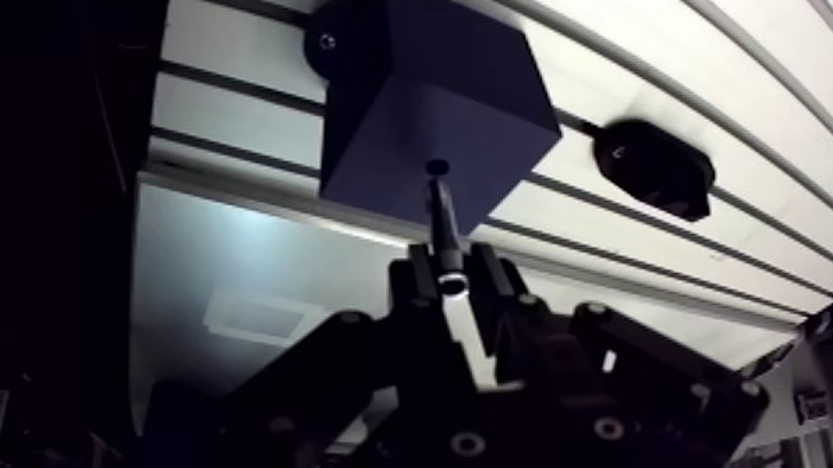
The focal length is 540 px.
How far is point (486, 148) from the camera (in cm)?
20.3
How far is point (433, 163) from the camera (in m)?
0.210
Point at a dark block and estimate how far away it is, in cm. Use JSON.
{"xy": [438, 94], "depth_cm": 18.3}
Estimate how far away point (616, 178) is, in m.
0.296
